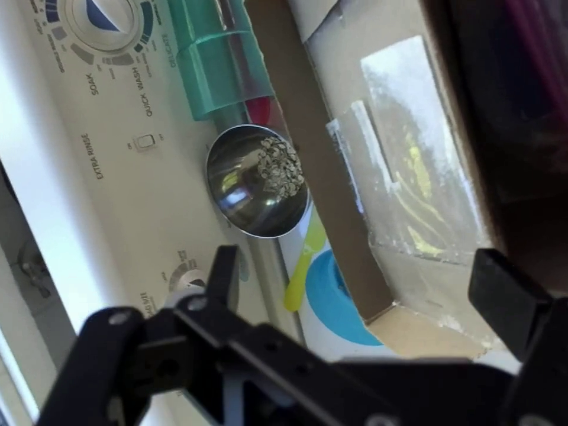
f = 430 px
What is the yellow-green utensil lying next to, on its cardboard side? A blue round item
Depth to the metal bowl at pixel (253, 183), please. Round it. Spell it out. forty-seven centimetres
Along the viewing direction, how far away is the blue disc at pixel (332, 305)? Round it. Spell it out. forty-eight centimetres
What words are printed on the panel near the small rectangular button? EXTRA RINSE
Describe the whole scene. A robot gripper is held over the top of a white washing machine with a control panel of dials and printed labels. Beside the panel are a shiny metal bowl with small pale bits in it, a translucent teal container, a yellow-green utensil and a blue round item. An open cardboard box with clear tape on it takes up much of the right side.
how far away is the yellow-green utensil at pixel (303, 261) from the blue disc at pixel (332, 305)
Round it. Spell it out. six centimetres
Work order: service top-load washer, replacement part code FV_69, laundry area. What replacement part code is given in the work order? FV_69
